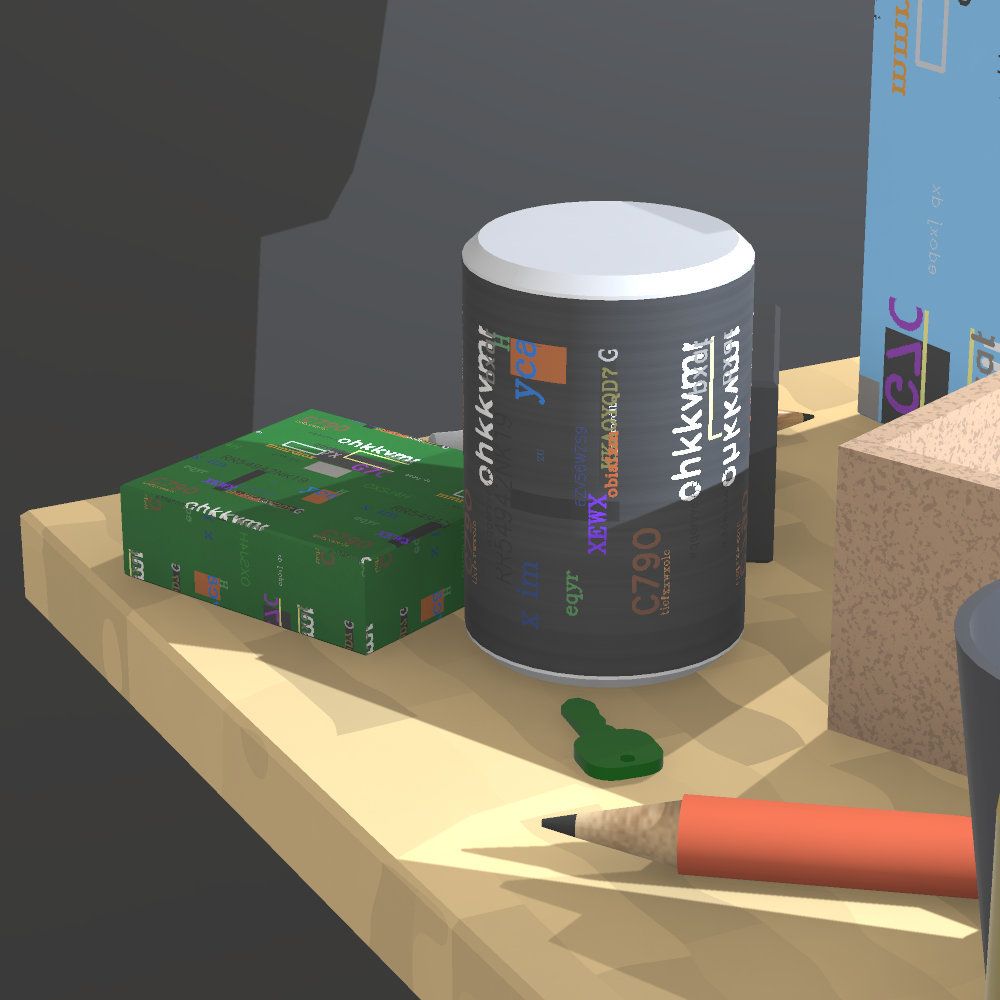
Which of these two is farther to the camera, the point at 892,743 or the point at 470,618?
the point at 470,618

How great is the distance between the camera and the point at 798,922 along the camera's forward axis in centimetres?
66.7

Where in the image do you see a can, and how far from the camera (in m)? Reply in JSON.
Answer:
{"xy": [606, 440], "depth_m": 0.751}

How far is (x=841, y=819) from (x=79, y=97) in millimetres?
574

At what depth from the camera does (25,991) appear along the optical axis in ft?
4.154

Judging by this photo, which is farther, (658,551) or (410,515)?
(410,515)

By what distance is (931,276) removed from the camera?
926 millimetres

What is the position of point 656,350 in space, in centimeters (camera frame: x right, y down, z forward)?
(3.8, -3.6, 74.4)

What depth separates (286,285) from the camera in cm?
121.7

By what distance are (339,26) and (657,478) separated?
481mm

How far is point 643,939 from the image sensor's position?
0.660 metres

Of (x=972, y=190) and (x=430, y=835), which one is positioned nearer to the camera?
(x=430, y=835)

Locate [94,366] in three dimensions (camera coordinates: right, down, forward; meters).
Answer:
(-0.158, -0.052, 1.188)

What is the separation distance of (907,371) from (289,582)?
236mm

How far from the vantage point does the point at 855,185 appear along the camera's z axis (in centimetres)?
133.4

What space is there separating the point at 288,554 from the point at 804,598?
0.142 meters

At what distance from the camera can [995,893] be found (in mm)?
516

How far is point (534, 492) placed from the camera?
76.1cm
